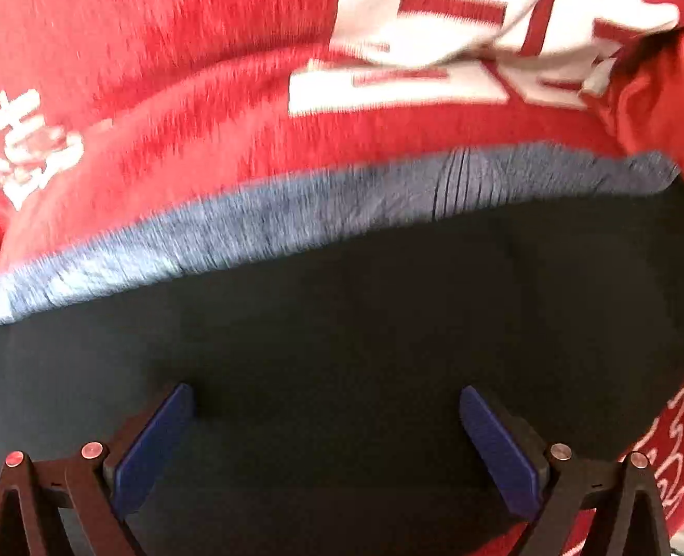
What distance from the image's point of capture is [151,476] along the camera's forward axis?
69 mm

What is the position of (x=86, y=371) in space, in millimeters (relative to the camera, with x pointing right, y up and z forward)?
(-116, -41, 106)

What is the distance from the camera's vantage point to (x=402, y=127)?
0.562 ft

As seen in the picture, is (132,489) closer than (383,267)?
Yes

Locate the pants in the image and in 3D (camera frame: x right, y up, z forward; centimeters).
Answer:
(373, 351), at (1.2, -2.6, 11.4)

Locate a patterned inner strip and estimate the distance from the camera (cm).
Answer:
[269,215], 12.8 cm

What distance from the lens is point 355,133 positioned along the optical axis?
168 millimetres

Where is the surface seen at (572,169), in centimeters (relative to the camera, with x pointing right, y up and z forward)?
(12.5, 5.9, 13.2)

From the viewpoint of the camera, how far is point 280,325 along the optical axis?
11.7 cm

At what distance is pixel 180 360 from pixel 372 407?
0.075 meters

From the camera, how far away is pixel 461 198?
0.130 meters

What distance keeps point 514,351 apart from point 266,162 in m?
0.150

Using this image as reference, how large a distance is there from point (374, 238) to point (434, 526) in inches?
4.69

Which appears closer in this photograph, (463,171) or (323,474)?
(323,474)

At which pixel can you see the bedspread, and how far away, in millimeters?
(165, 65), 148 millimeters

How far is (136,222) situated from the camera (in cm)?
12.2

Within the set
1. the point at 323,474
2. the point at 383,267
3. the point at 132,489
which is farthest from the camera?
the point at 383,267

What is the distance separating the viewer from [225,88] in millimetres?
165

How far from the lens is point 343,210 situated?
131 mm

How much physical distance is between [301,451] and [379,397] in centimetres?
3.5
